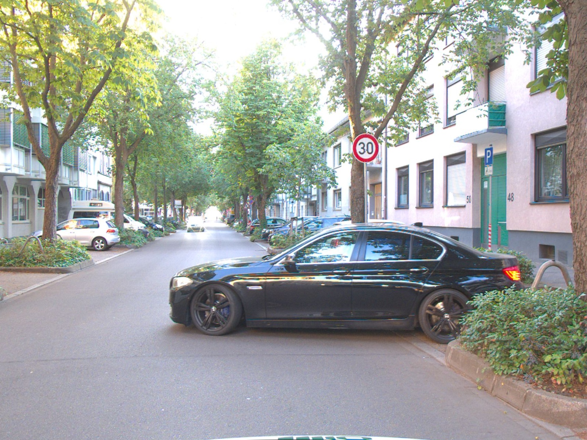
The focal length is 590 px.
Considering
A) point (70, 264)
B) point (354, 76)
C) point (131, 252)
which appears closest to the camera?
point (354, 76)

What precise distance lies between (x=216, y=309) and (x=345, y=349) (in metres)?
1.80

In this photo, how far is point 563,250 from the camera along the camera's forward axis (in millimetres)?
15790

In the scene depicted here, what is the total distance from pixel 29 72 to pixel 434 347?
51.1ft

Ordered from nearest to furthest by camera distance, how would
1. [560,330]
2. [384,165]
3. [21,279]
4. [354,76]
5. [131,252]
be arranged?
1. [560,330]
2. [354,76]
3. [21,279]
4. [131,252]
5. [384,165]

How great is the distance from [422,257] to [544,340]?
363 centimetres

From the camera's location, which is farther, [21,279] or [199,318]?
[21,279]

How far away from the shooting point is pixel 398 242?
7.75 metres

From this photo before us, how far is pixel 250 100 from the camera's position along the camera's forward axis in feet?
120

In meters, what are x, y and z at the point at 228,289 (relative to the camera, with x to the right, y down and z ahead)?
(-0.84, 0.86, 7.68)

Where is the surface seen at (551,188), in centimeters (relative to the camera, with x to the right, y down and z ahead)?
(749, -87, 1717)

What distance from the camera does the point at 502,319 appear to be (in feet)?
19.4

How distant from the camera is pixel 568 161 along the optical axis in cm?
1578

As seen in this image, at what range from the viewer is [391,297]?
7498 mm

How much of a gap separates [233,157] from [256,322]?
40.5 m

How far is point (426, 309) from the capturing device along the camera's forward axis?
740 cm

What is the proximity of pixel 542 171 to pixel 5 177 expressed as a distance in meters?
25.8

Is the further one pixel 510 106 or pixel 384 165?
pixel 384 165

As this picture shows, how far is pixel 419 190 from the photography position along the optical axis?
88.5 feet

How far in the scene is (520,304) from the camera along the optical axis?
5.77 m

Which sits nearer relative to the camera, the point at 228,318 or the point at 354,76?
the point at 228,318

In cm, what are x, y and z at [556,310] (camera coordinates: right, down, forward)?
(277, 91, 625)

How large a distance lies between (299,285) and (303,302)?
0.25 m
